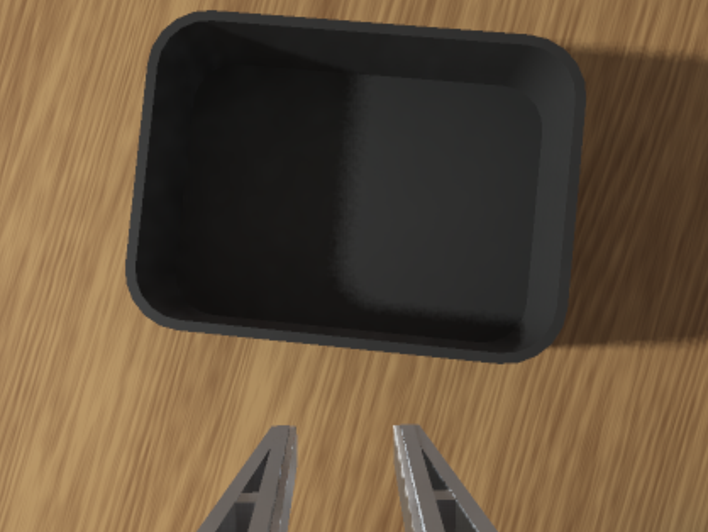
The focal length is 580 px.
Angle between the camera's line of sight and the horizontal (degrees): 87
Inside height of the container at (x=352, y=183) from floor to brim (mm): 41
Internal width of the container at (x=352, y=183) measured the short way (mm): 110
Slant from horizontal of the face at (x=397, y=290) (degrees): 0
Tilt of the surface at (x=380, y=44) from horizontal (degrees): 90
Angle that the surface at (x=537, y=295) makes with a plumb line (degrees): 0
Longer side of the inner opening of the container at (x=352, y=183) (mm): 152
